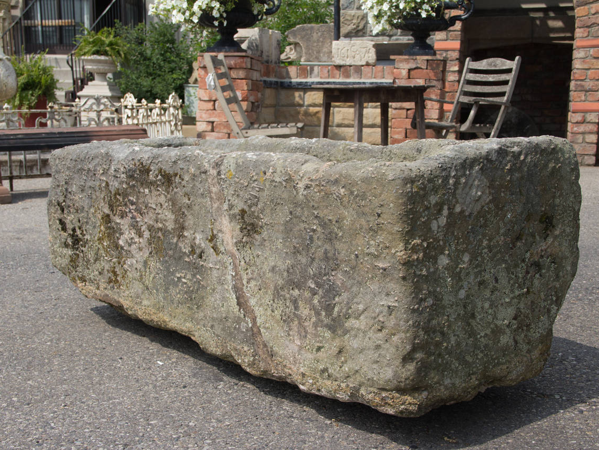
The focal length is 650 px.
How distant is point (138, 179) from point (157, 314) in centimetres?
50

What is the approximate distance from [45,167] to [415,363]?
6299 millimetres

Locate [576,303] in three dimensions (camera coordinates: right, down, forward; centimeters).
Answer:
(128, 36, 300)

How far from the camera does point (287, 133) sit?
5658 millimetres

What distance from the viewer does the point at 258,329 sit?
79.9 inches

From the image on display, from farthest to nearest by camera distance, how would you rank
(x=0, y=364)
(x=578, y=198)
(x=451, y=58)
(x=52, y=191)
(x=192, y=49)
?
1. (x=192, y=49)
2. (x=451, y=58)
3. (x=52, y=191)
4. (x=0, y=364)
5. (x=578, y=198)

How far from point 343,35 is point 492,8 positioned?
251 centimetres

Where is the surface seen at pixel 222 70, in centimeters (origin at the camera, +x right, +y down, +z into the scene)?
(-75, -150, 633)

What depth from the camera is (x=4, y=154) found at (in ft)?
22.6

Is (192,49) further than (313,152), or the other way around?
(192,49)

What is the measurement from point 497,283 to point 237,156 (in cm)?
85

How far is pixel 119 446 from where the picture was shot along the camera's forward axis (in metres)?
1.77

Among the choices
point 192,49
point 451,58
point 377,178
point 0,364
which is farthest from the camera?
point 192,49

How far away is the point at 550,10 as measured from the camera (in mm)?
9673

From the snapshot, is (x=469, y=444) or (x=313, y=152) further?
(x=313, y=152)

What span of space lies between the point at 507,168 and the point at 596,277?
1.96 meters

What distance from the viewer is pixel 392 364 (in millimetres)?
1671

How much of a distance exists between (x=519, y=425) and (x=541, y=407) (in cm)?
15

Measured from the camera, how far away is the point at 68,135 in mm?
5940

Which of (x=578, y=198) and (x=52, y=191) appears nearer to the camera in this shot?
(x=578, y=198)

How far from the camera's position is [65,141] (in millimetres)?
5909

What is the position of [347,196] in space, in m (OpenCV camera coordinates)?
(0.12, -0.07, 1.67)

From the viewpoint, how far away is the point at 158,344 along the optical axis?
255cm
